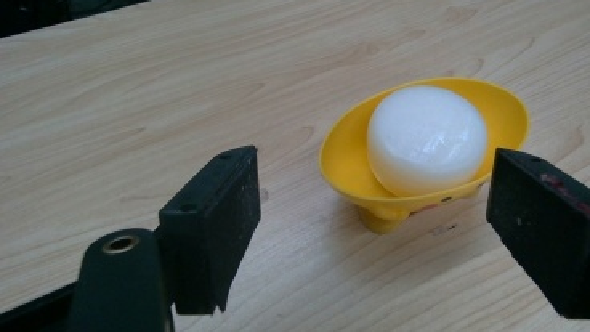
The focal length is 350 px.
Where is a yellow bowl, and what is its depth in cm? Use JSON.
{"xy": [385, 209], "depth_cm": 18.0}
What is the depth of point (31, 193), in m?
0.236
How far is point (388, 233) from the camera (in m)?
0.219
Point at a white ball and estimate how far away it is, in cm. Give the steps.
Location: (425, 125)
Endpoints: (369, 146), (486, 131)
Size in pixels = sqrt((486 - 369)^2 + (146 - 131)^2) = 118 px
Real size ≈ 6.4 cm
Distance from the camera = focal length * real size / size in pixels = 350 * 6.4 / 118 = 19.0 cm
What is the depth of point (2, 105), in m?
0.283
